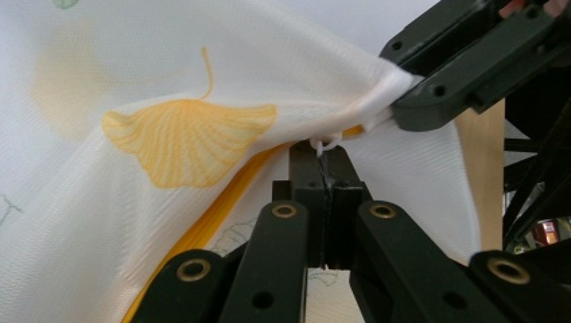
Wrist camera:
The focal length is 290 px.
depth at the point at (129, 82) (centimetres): 13.0
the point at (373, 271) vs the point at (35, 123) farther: point at (35, 123)
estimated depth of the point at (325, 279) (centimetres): 13.3
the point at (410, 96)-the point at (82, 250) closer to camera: point at (410, 96)
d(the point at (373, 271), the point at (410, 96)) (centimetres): 4.9
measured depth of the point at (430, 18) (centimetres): 9.4
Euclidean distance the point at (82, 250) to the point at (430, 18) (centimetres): 14.3
